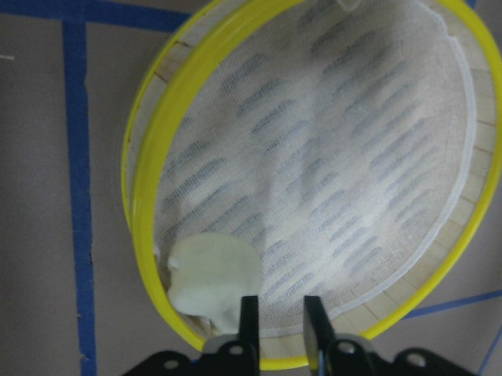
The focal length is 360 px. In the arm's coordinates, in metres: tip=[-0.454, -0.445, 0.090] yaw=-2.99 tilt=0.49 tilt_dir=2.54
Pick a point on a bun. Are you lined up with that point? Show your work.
Bun: at (212, 280)
Where the gripper would land: (238, 252)
Gap right in the picture ≈ -0.019 m
Gap up in the picture ≈ -0.006 m
Picture right, in the arm's axes = (cos(yaw), sin(yaw)) = (cos(-2.99), sin(-2.99)) = (-0.989, -0.151)
Picture up, in the arm's axes = (-sin(yaw), cos(yaw)) = (0.151, -0.989)
Move = gap right × picture right + gap up × picture up = -0.019 × (-0.989, -0.151) + (-0.006) × (0.151, -0.989) = (0.018, 0.009) m
Goal = tip + move = (-0.454, -0.445) + (0.018, 0.009) = (-0.436, -0.436) m
Distance to move = √(0.018² + 0.009²) = 0.02012 m
Lined up (within 0.02 m)? 0.02012 ≥ 0.02, so no
